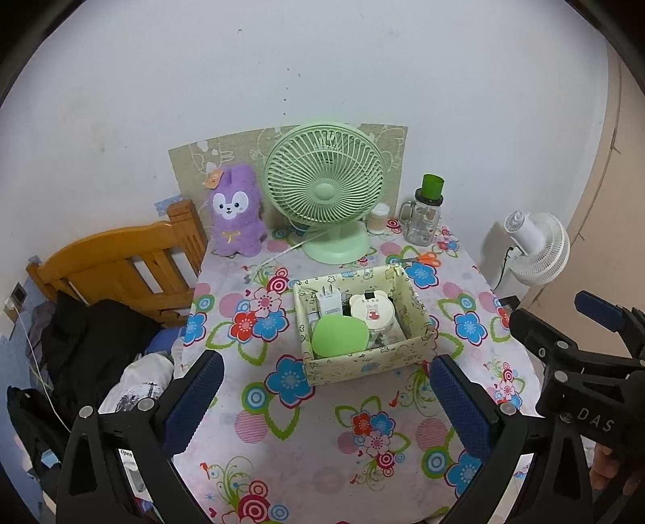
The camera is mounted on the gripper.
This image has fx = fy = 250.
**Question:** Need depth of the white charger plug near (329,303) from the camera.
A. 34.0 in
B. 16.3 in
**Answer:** B

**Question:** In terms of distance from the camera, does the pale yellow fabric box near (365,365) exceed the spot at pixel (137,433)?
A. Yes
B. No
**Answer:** A

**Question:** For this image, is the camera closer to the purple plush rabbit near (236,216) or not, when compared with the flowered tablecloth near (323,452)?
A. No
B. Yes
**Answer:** A

